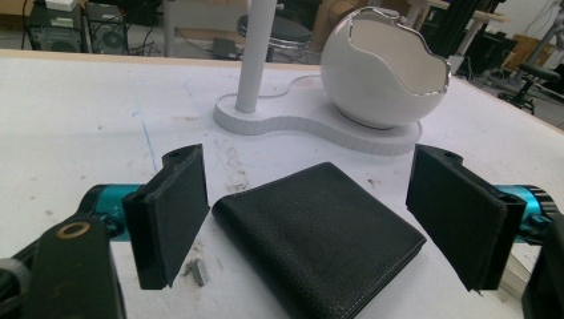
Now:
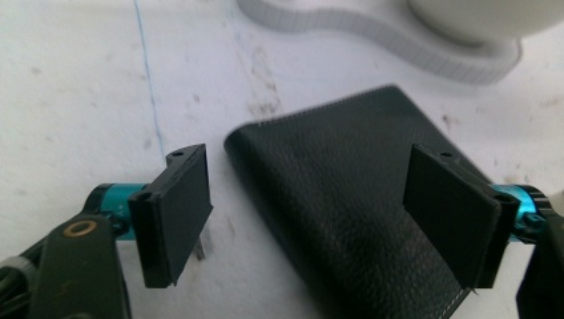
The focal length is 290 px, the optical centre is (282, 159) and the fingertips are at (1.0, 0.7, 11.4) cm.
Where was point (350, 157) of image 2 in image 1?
[298, 210]
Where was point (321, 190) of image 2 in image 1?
[278, 231]
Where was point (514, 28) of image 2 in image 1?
[411, 116]
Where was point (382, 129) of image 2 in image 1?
[320, 192]
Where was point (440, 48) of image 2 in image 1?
[361, 134]
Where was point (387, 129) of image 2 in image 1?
[324, 192]
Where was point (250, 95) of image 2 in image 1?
[227, 179]
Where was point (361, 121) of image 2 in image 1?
[305, 187]
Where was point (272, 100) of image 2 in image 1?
[243, 181]
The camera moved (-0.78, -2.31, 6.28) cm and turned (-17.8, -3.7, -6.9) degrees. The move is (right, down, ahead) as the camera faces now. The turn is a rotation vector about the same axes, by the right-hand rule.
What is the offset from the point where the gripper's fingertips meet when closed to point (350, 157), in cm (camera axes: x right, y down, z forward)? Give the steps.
Match in image 1: (298, 210)
Lens distortion: small
Corrected for the turn = (298, 210) rotated by (17.8, 3.7, 6.9) degrees = (316, 122)
Parallax in y = 122 - 157 = -35 px
Pixels from centre = 122 - 159 = -37 px
Depth = (focal length * move down - pixels from centre * move ahead) / parallax = (290 * (-2.31) - (-37) * 6.28) / (-35) = (-669.9 - (-232.36)) / (-35) = -437.54 / (-35) = 12.5 cm
Right of the camera = (x - centre x) * depth / focal length = (350 - 282) * 12.5 / 290 = 2.9 cm
Down from the camera = (y - centre y) * depth / focal length = (157 - 159) * 12.5 / 290 = -0.1 cm
From the fingertips = (right, down, depth) - fingertips = (2.9, -0.1, 12.5) - (1.0, 0.7, 11.4) = (1.9, -0.8, 1.1) cm
Between the fingers? maybe
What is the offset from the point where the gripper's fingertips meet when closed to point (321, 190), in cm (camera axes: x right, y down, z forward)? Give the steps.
Match in image 1: (278, 231)
Lens distortion: small
Corrected for the turn = (278, 231) rotated by (17.8, 3.7, 6.9) degrees = (294, 140)
Parallax in y = 140 - 190 = -50 px
Pixels from centre = 140 - 159 = -19 px
Depth = (focal length * move down - pixels from centre * move ahead) / parallax = (290 * (-2.31) - (-19) * 6.28) / (-50) = (-669.9 - (-119.32)) / (-50) = -550.58 / (-50) = 11.0 cm
Right of the camera = (x - centre x) * depth / focal length = (321 - 282) * 11.0 / 290 = 1.5 cm
Down from the camera = (y - centre y) * depth / focal length = (190 - 159) * 11.0 / 290 = 1.2 cm
From the fingertips = (right, down, depth) - fingertips = (1.5, 1.2, 11.0) - (1.0, 0.7, 11.4) = (0.5, 0.5, -0.4) cm
Between the fingers? yes
